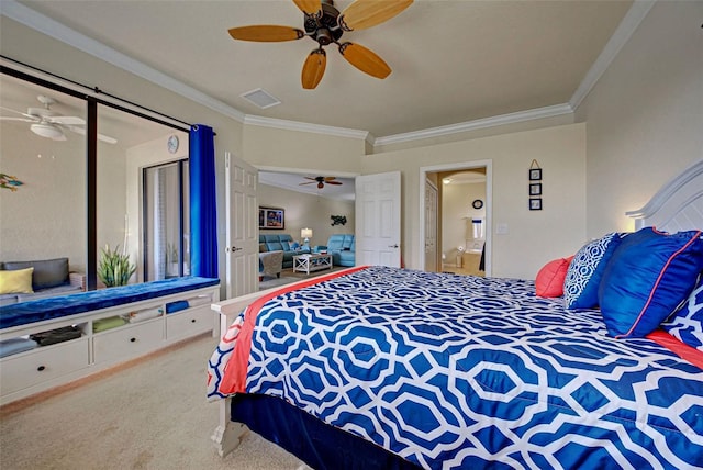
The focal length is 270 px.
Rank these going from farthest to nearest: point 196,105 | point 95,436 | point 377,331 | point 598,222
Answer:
point 196,105, point 598,222, point 95,436, point 377,331

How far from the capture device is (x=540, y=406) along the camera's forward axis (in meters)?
0.76

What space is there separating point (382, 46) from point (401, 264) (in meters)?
2.64

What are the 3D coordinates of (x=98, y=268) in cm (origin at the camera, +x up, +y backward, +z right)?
(-30, -239, -226)

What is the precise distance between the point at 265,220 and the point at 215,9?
21.0 feet

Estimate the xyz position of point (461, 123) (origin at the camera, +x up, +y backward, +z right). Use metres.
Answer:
(1.57, -3.76, 1.55)

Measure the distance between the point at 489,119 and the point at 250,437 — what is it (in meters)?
4.17

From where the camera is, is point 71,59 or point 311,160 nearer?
point 71,59

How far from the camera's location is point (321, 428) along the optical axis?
1.14 metres

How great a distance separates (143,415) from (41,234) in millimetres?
1724

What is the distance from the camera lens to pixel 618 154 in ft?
6.97

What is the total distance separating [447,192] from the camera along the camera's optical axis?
7.76 m

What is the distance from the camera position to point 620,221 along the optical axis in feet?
6.91

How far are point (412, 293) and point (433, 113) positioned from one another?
2.79m

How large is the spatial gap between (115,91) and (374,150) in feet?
10.6

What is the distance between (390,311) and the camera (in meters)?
1.21

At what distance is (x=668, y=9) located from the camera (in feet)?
5.09

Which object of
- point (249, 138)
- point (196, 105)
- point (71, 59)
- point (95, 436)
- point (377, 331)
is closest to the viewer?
point (377, 331)

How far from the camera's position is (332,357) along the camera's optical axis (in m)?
1.06

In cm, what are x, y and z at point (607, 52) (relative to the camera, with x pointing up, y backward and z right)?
(151, -221, 211)

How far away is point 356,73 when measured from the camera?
103 inches

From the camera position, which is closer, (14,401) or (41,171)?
(14,401)

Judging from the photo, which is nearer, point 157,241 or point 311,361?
point 311,361
